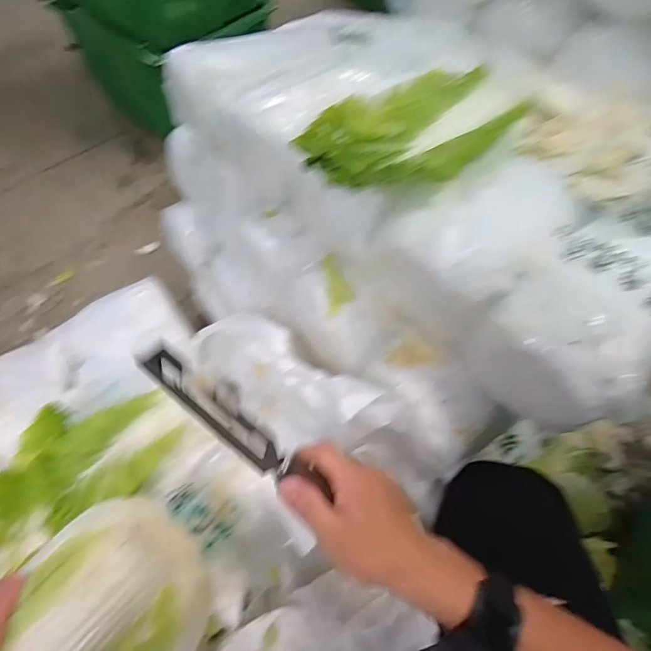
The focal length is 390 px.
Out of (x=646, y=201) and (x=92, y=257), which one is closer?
(x=646, y=201)

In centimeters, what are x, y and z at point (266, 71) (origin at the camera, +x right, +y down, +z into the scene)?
(-8.2, -35.7, 55.4)

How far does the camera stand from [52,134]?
1.33 metres

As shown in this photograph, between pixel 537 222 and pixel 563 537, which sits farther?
pixel 563 537

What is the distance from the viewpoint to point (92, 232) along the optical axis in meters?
1.17

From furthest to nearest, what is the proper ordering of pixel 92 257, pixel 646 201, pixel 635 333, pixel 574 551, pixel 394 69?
pixel 92 257 > pixel 394 69 > pixel 574 551 > pixel 646 201 > pixel 635 333

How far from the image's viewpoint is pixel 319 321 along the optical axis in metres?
0.54

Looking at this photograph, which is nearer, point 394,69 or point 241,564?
point 241,564

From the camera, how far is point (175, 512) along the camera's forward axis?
524mm

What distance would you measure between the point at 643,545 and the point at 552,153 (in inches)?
26.39

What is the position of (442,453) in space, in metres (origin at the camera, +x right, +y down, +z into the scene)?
(0.140, 0.153, 0.472)

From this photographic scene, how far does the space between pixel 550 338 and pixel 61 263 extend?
1.24 metres

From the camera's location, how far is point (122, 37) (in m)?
1.12

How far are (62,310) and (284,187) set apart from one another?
86.0 centimetres

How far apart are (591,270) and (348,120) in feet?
0.93

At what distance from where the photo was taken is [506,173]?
1.374ft

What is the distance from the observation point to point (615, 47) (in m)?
0.57

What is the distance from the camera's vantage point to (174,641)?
36.8 centimetres

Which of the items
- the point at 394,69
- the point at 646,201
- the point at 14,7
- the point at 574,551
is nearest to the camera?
the point at 646,201

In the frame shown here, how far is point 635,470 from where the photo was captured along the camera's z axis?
834mm

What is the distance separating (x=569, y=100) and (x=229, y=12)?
0.99 metres

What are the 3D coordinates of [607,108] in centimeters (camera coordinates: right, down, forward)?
(33.8, -26.1, 47.4)
